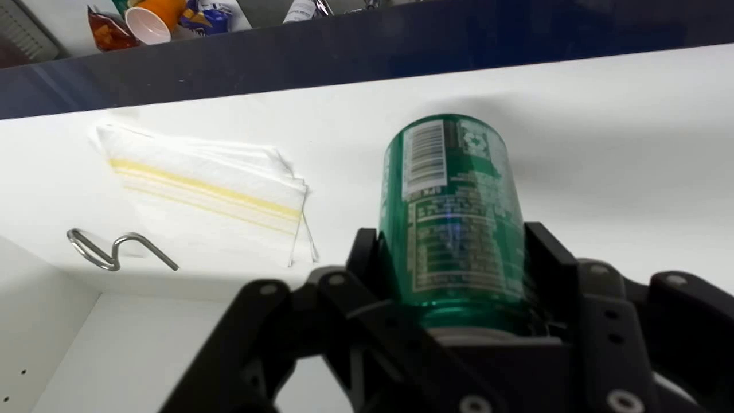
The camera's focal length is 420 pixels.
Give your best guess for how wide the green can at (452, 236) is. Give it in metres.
0.050 m.
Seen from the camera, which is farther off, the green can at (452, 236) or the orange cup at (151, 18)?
The orange cup.
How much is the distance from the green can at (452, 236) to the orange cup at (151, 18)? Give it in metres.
0.974 m.
